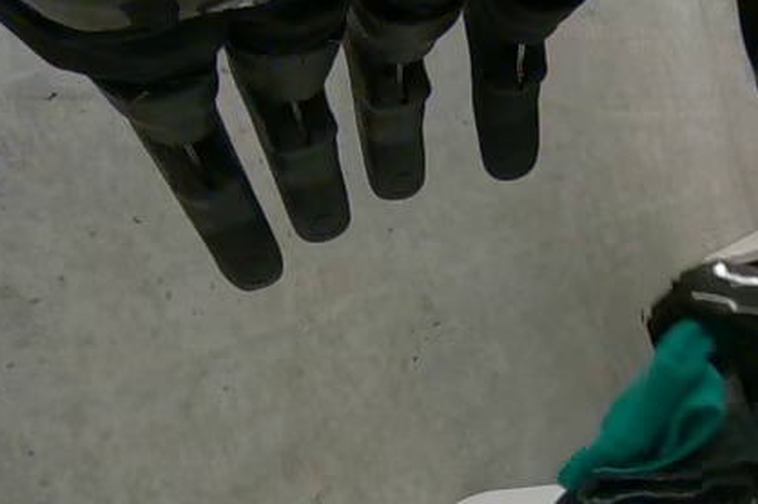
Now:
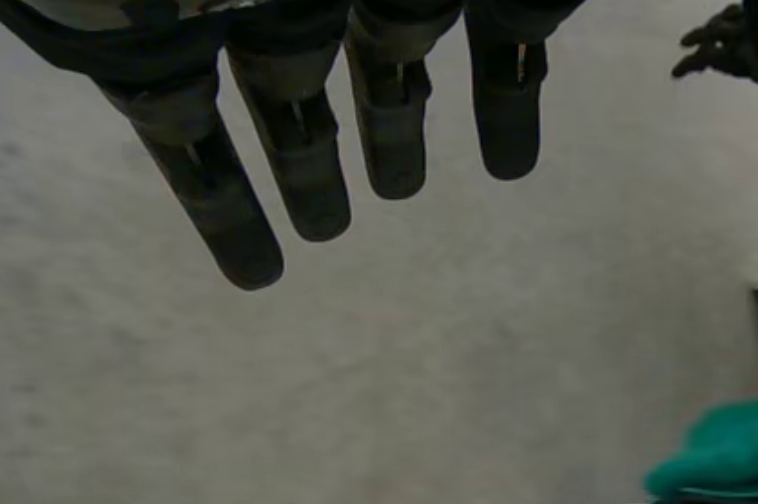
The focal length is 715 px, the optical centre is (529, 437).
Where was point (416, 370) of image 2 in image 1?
[336, 343]
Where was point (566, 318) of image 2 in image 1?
[495, 296]
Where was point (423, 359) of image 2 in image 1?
[344, 332]
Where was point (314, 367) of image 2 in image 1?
[227, 335]
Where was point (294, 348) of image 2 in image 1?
[205, 315]
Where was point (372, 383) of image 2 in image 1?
[289, 354]
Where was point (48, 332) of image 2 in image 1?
out of view
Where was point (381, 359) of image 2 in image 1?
[299, 330]
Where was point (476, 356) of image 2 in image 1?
[400, 331]
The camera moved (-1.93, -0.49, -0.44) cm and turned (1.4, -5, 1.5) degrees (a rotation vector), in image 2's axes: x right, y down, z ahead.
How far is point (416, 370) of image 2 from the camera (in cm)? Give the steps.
Same point in image 1: (336, 343)
Lens distortion: small
Without the rotation = (336, 343) rotated by (-1.4, 5, -1.5) degrees = (400, 367)
Parallax in x = 400 - 416 = -16 px
Pixels from centre = 400 - 529 = -129 px
Depth = (focal length · move right - pixels from centre · move ahead) / parallax = (715 · (-1.93) - (-129) · (-0.44)) / (-16) = (-1379.95 - 56.76) / (-16) = -1436.71 / (-16) = 89.8 cm
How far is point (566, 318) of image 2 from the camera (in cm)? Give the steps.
Same point in image 1: (495, 296)
Lens distortion: small
Without the rotation = (495, 296) rotated by (-1.4, 5, -1.5) degrees = (554, 314)
Parallax in x = 554 - 566 = -12 px
Pixels from centre = 554 - 529 = 25 px
Depth = (focal length · move right - pixels from centre · move ahead) / parallax = (715 · (-1.93) - 25 · (-0.44)) / (-12) = (-1379.95 - (-11)) / (-12) = -1368.95 / (-12) = 114.1 cm
